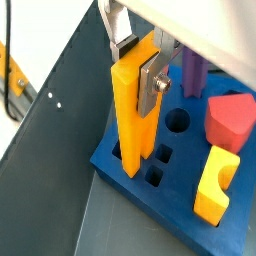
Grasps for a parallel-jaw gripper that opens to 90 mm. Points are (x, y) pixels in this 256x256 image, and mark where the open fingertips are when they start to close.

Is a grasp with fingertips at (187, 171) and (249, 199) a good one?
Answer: Yes

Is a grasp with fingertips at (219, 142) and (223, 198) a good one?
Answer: No

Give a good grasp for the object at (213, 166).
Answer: [[205, 150], [218, 241]]

